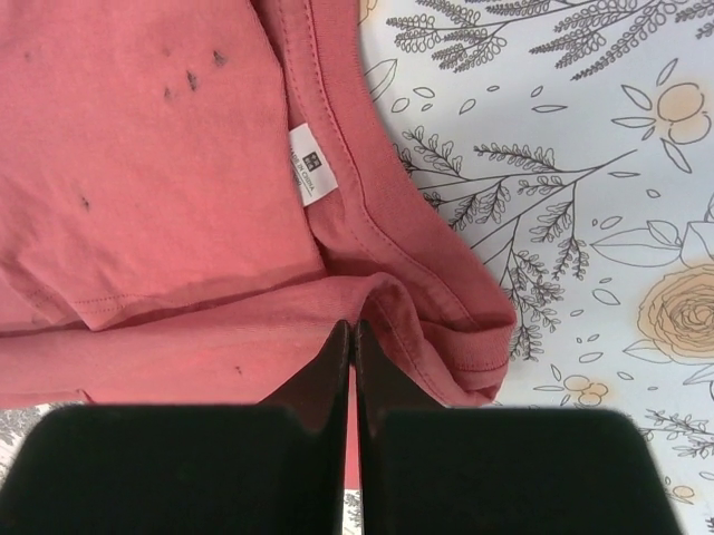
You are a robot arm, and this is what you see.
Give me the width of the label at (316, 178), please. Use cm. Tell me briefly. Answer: Width-wise, the label at (316, 178) comes in at 1.2 centimeters.
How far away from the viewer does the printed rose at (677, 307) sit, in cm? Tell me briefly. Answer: The printed rose at (677, 307) is at a depth of 14.7 centimeters.
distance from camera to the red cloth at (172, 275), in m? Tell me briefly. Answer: The depth of the red cloth at (172, 275) is 0.207 meters.
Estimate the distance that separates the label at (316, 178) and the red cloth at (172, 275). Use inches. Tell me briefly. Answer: The distance separating the label at (316, 178) and the red cloth at (172, 275) is roughly 3.7 inches.
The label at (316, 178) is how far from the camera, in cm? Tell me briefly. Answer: The depth of the label at (316, 178) is 15.8 centimeters.
